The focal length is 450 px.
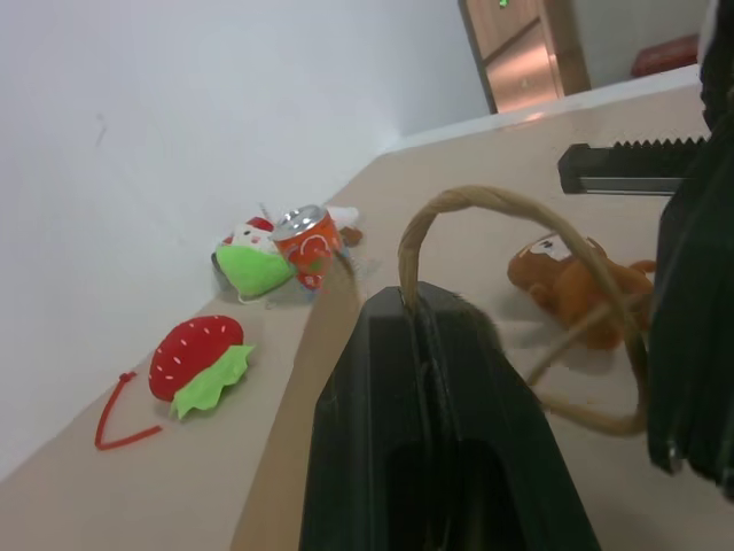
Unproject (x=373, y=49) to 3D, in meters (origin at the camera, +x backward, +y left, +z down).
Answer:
(-0.871, -0.012, -0.438)

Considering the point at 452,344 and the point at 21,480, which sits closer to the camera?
the point at 452,344

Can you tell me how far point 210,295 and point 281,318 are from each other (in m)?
0.172

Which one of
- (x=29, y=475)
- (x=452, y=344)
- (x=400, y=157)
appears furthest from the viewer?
(x=400, y=157)

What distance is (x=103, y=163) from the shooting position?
52.9 centimetres

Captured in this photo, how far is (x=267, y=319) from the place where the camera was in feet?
1.631

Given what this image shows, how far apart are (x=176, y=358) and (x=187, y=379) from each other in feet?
0.073

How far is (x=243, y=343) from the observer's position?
47.6 cm

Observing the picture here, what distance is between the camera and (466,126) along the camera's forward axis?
0.828 metres

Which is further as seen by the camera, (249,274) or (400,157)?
(400,157)

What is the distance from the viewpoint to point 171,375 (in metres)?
0.406

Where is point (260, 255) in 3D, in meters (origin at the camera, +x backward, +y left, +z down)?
(-0.534, 0.123, -0.027)

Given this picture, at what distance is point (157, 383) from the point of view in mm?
408

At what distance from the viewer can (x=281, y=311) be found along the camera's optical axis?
1.638ft

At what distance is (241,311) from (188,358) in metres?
0.134

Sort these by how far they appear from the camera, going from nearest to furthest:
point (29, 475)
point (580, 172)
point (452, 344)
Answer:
point (452, 344), point (580, 172), point (29, 475)

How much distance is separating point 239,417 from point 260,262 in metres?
0.205

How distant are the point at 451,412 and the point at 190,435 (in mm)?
377

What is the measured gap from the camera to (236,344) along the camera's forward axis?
428 mm

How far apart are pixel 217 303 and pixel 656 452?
56.8cm

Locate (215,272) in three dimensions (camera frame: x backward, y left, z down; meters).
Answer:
(-0.613, 0.203, -0.008)

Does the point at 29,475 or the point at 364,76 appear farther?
the point at 364,76

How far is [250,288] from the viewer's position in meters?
0.536
